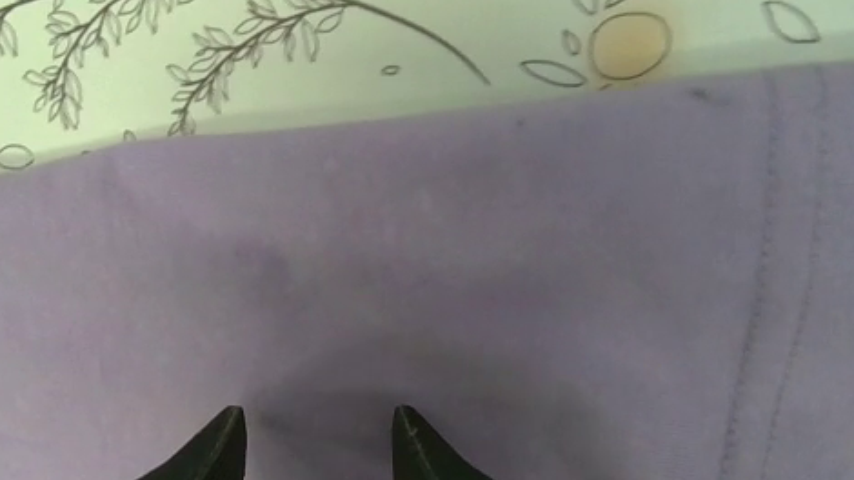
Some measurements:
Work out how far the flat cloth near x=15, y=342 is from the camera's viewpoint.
Around 7 in.

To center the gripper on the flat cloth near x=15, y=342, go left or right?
The flat cloth near x=15, y=342? left.

